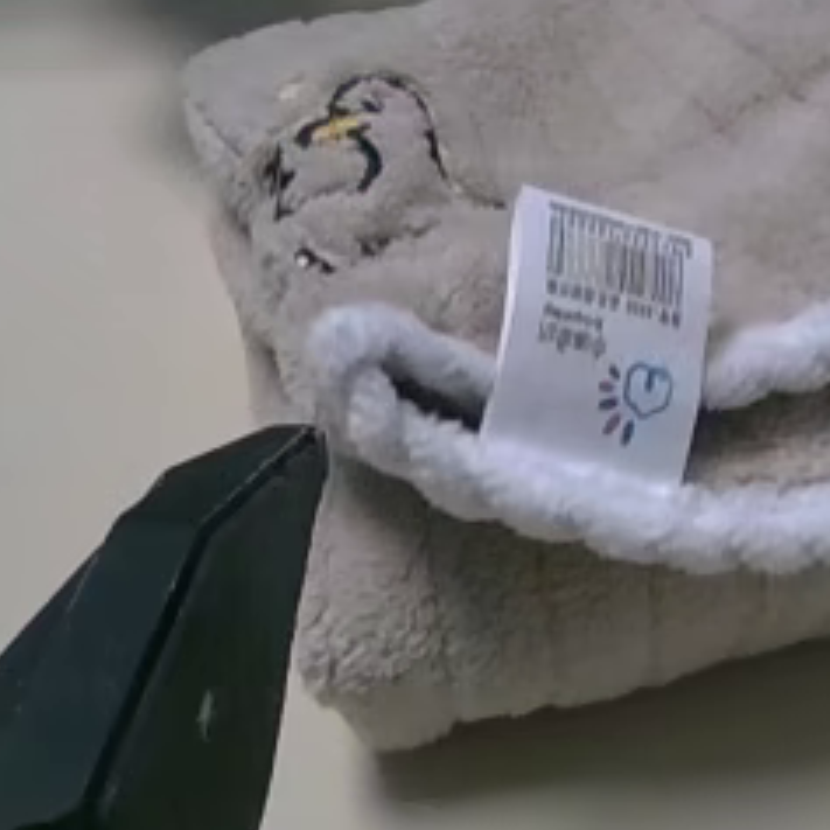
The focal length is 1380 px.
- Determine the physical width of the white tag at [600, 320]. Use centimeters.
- About 2.4cm.
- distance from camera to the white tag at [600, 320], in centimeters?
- The depth is 15.9cm.
